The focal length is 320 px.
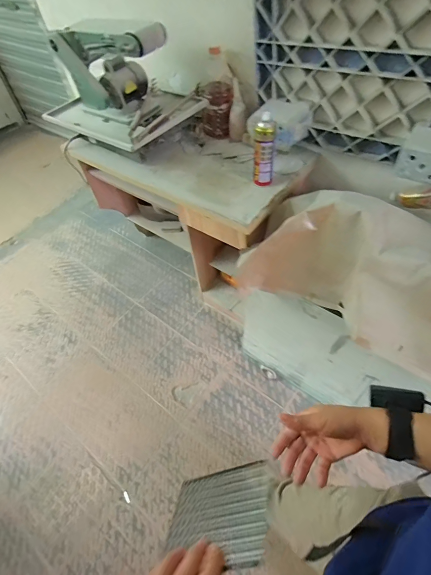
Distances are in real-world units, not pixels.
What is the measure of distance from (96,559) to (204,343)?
870mm

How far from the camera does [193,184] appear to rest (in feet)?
3.696

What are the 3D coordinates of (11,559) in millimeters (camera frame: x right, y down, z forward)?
(-707, 943, 1125)

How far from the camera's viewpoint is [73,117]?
1.323 metres

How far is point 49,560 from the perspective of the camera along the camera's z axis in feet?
3.676

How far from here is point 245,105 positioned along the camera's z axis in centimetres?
119.6

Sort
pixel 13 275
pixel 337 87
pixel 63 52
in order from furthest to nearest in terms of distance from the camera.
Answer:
pixel 13 275 → pixel 63 52 → pixel 337 87

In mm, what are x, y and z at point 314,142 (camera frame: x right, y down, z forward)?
(336, -494, 1105)

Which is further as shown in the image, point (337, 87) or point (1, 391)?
point (1, 391)

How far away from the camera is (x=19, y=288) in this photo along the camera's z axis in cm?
185.4

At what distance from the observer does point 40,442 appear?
53.26 inches

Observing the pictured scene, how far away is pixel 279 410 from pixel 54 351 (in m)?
1.099

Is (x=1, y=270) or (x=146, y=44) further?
(x=1, y=270)

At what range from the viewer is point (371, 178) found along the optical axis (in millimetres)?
1060

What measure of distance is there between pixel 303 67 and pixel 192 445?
136.7 cm

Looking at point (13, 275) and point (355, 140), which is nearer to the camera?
point (355, 140)

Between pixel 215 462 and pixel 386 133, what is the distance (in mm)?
1253

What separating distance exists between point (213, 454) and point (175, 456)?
151 millimetres

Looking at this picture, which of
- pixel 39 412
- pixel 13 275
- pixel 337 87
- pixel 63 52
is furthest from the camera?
pixel 13 275

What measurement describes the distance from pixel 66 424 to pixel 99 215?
53.58 inches

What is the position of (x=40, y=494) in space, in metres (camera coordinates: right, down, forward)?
(-0.668, 0.789, 1.237)

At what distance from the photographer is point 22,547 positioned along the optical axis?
3.762 ft

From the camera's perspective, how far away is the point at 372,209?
847mm
